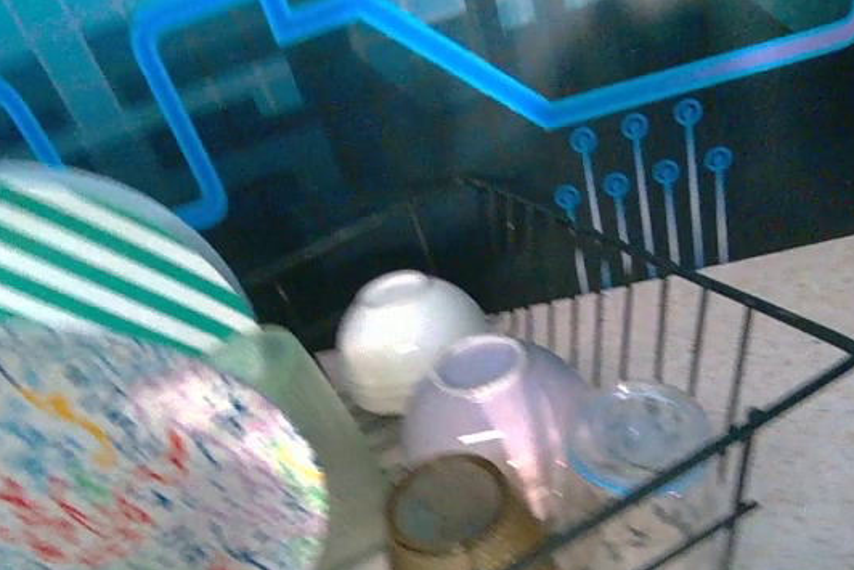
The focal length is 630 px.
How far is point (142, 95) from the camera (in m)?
0.458
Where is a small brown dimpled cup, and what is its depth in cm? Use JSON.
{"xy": [459, 522], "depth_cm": 23.0}
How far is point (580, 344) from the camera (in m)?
0.470
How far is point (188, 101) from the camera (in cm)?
45.8
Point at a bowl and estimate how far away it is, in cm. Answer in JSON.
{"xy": [406, 315], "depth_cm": 41.0}
